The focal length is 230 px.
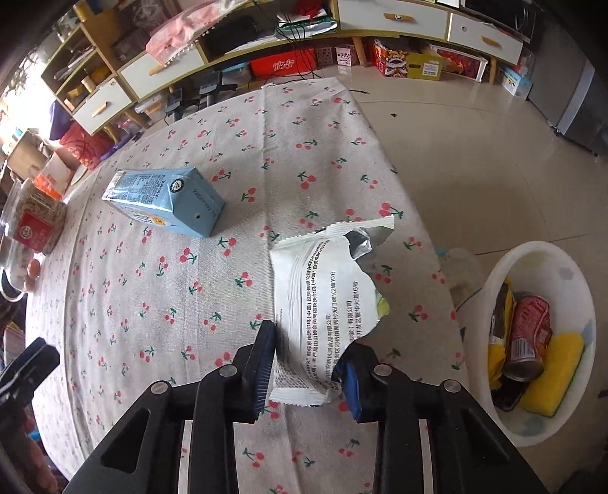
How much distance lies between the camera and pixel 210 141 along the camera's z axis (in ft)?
0.67

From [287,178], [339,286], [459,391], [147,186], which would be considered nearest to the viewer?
[459,391]

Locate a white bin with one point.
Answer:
[540,258]

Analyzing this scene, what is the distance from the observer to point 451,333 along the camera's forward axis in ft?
0.41

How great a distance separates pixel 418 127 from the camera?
1.870ft

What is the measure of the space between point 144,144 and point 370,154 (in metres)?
0.30

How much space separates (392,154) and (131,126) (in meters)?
1.28

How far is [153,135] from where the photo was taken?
0.791 ft

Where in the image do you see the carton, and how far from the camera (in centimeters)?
(167, 201), 12.5 centimeters

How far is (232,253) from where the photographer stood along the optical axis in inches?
6.26

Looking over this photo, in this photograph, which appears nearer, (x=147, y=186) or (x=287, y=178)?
(x=147, y=186)

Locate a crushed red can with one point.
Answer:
(530, 334)

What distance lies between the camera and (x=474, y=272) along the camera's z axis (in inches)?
11.93

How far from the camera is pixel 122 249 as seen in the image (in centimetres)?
18.6

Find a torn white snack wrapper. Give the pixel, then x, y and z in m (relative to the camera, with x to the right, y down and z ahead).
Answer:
(323,304), at (0.007, 0.015, 0.096)

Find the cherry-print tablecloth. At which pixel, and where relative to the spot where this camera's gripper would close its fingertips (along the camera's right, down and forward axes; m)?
[190,289], offset (-0.086, -0.021, 0.028)

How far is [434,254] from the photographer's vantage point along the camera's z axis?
0.14 meters

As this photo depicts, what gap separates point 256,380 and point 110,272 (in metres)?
0.22

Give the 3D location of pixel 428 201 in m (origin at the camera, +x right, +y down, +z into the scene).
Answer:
(0.295, -0.159, 0.490)

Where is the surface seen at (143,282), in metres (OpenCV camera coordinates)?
(-0.141, 0.013, 0.168)

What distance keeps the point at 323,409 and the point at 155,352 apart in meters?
0.13

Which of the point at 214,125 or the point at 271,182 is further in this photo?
the point at 214,125
